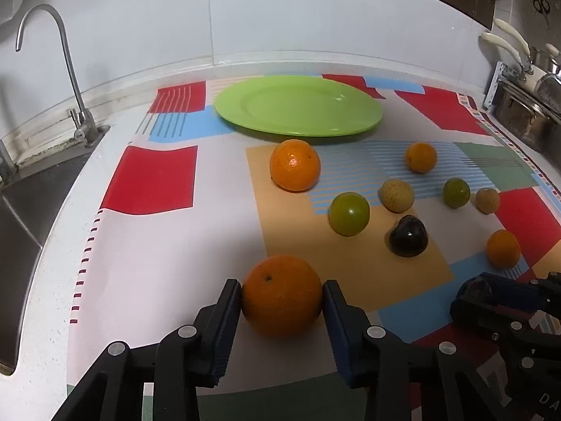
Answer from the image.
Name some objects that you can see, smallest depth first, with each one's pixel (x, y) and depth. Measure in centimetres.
green round fruit: [349, 213], 15.3 cm
yellow-brown round fruit: [397, 196], 17.0 cm
yellow-brown round fruit: [487, 200], 17.5 cm
green round fruit: [456, 192], 17.7 cm
metal faucet: [87, 131], 27.2 cm
green plate: [304, 106], 30.5 cm

